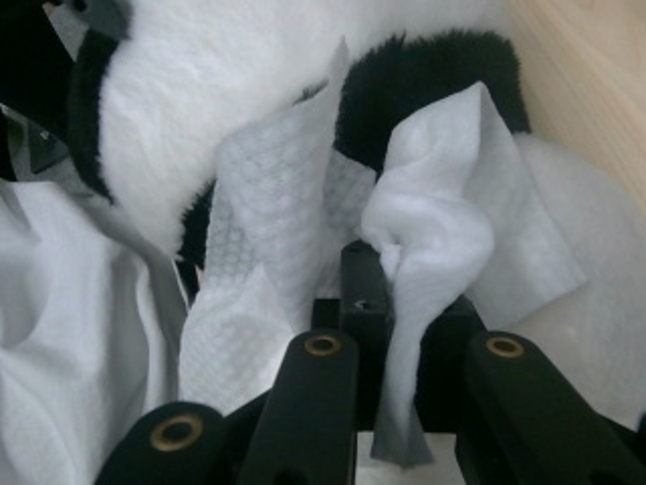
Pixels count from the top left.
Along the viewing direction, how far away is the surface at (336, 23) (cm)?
10.8
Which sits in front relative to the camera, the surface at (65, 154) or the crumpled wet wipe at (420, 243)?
crumpled wet wipe at (420, 243)
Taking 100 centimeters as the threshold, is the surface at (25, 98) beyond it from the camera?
no
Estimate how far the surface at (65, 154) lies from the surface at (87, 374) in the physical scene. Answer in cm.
118.1
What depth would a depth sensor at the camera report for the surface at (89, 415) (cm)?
26.0
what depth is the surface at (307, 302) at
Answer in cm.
9.9
